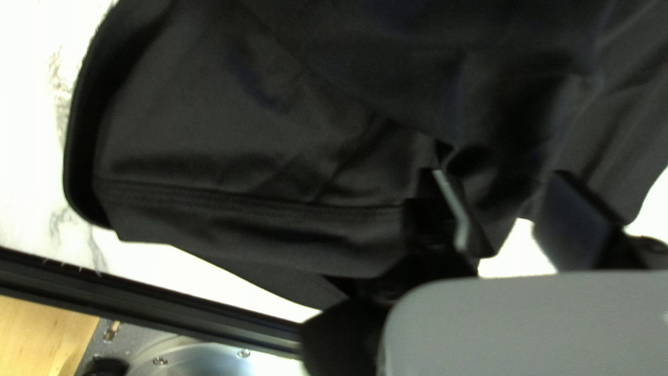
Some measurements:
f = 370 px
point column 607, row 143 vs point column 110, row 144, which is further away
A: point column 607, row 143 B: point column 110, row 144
A
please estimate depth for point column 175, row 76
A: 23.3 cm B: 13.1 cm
B
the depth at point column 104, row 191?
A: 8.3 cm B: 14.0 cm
B
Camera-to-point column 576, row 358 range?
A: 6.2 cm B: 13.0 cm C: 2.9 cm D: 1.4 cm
A
